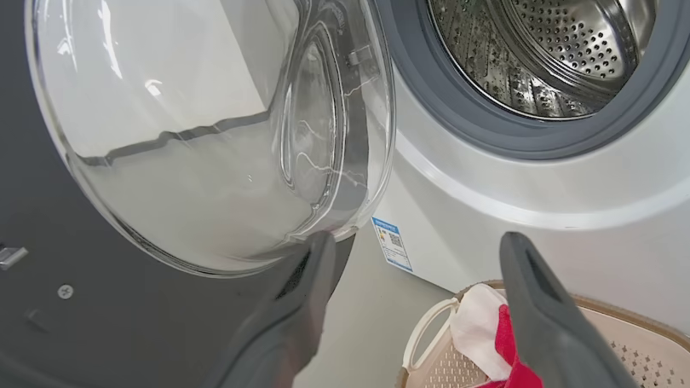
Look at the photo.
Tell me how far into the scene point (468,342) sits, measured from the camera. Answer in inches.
About 19.8 in

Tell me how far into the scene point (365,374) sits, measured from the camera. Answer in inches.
About 26.0 in

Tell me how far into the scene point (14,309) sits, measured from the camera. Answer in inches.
About 8.6 in

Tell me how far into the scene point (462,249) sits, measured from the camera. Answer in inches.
About 24.1 in

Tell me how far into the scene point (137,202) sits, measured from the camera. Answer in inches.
About 10.6 in

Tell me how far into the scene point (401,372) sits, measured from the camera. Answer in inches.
About 18.6 in

